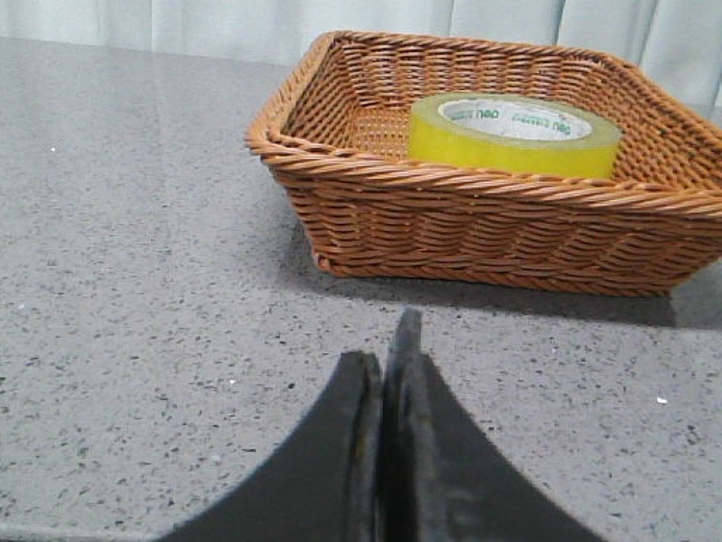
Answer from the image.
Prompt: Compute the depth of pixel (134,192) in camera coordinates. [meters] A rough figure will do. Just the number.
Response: 0.40

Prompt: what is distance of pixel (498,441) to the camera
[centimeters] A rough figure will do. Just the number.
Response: 23

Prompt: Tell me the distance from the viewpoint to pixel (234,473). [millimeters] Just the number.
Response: 213

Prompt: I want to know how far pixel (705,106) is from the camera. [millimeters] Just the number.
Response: 748

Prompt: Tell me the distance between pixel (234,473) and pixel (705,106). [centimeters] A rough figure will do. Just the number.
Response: 72

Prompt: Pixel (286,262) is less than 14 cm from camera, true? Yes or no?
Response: no

